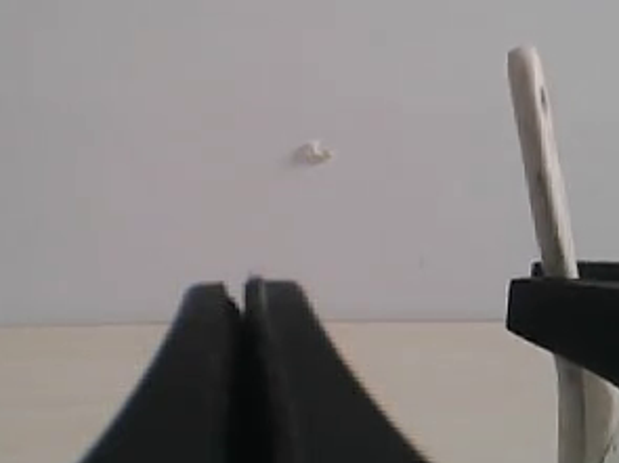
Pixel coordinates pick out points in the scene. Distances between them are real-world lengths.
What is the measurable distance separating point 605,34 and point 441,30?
0.376ft

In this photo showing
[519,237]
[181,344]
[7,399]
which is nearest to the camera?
[181,344]

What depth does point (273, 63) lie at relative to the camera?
0.689 m

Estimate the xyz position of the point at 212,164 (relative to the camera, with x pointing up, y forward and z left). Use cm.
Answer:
(4.6, 71.1, 6.6)

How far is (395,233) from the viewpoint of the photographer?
753 mm

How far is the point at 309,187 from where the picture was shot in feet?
2.391

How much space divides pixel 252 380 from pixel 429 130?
640 mm

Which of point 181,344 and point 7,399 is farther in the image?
point 7,399

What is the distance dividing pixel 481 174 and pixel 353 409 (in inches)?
26.30

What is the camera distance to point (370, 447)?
0.084 m

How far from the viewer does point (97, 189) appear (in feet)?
2.309

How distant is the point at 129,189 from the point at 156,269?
0.063m

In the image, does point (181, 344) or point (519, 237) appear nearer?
point (181, 344)

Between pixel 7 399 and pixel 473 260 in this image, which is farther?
pixel 473 260

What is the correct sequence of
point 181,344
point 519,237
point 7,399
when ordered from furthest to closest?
point 519,237
point 7,399
point 181,344

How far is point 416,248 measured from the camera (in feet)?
2.494

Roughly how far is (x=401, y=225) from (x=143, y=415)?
667 mm

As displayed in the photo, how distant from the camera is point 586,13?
2.331 feet

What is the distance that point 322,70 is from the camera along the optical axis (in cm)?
69.7

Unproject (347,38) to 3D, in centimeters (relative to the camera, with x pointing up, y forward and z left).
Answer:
(13.0, 69.1, -2.6)

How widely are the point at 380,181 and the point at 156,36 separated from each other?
189mm

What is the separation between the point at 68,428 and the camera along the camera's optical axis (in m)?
0.614

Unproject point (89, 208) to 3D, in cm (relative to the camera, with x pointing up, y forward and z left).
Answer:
(1.5, 70.8, 15.2)
